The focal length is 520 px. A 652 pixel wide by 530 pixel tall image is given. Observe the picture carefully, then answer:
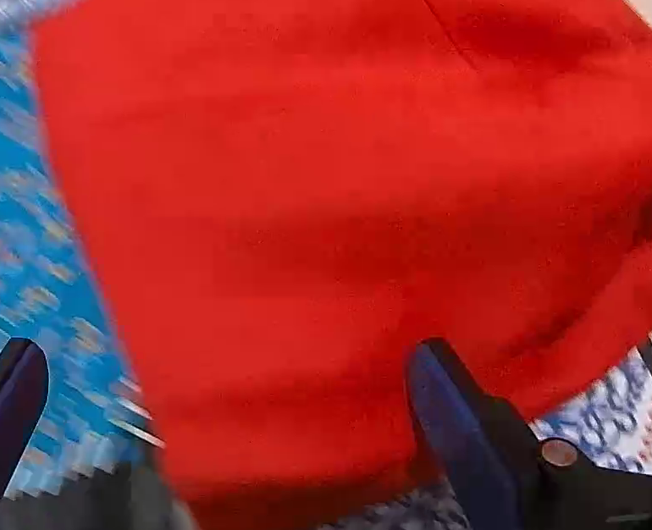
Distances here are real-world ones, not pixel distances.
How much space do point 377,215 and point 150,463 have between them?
11.3 centimetres

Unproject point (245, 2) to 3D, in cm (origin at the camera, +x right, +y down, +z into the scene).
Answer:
(-2.7, -9.8, 17.6)

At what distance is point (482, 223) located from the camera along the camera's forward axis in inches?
5.64

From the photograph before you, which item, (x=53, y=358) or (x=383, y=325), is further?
(x=53, y=358)

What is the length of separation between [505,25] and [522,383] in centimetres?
12.3

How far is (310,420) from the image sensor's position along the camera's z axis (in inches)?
5.29

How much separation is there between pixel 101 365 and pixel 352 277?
11.5cm

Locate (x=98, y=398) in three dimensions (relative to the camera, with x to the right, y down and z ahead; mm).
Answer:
(-86, 54, 184)

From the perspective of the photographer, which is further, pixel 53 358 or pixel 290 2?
pixel 53 358

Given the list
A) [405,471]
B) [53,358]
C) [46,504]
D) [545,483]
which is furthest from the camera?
[53,358]

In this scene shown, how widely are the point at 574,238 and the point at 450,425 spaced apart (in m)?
0.083

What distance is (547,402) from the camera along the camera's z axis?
144mm

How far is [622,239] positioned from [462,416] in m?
0.101

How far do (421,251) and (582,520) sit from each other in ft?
0.297

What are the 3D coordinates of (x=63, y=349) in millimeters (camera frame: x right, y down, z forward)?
(-112, 39, 203)

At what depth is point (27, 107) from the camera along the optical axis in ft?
0.805

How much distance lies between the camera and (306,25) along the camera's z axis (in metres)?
0.172

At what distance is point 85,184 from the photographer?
16.5cm

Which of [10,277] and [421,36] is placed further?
[10,277]

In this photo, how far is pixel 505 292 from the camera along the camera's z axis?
14.5cm

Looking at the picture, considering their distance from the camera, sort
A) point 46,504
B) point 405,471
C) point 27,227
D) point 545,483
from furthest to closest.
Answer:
point 27,227 > point 46,504 > point 405,471 > point 545,483

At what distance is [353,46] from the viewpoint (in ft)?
0.562

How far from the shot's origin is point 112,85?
0.575 feet
